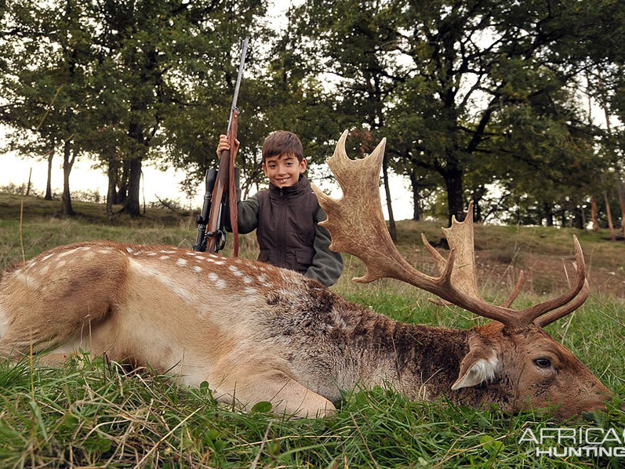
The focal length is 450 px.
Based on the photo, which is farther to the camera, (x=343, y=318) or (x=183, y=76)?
(x=183, y=76)

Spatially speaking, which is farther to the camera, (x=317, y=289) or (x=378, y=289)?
(x=378, y=289)

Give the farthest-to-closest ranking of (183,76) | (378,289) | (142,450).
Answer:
1. (183,76)
2. (378,289)
3. (142,450)

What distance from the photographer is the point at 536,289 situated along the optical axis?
37.9 feet

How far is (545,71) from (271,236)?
45.3 feet

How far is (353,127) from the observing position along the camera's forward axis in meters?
15.7

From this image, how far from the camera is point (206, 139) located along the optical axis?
691 inches

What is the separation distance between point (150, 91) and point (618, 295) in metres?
15.8

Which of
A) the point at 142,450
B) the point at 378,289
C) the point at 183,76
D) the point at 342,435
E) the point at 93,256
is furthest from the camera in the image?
the point at 183,76

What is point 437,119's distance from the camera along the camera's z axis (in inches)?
649

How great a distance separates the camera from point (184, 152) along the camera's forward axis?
19.0 meters

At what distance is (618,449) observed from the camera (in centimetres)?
201

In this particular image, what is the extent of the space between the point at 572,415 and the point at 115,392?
232 centimetres

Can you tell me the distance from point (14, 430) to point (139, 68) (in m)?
18.0

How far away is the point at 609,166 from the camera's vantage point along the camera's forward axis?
48.8 feet

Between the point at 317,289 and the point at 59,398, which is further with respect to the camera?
the point at 317,289

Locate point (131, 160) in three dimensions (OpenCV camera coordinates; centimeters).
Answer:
(-791, -324, 1953)

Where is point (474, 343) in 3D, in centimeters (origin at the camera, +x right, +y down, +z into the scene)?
(99, 67, 274)

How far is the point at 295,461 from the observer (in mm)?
1767

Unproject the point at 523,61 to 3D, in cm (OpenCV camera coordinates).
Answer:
(679, -557, 1442)

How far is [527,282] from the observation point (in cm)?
1219

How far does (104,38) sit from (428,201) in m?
35.6

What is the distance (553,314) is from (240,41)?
57.4 ft
